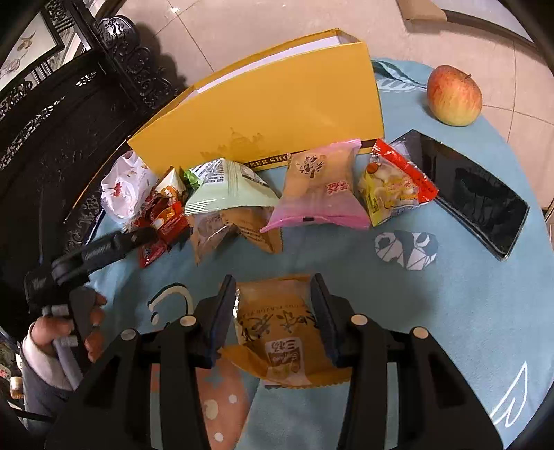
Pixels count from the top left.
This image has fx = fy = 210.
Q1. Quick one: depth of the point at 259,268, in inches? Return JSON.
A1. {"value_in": 6.9}

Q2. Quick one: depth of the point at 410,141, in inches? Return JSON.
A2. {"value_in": 7.0}

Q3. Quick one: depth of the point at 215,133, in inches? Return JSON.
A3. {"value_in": 8.4}

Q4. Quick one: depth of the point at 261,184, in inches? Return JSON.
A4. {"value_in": 7.9}

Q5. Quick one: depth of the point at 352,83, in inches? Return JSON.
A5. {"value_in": 5.6}

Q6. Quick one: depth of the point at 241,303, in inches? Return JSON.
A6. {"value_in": 4.6}

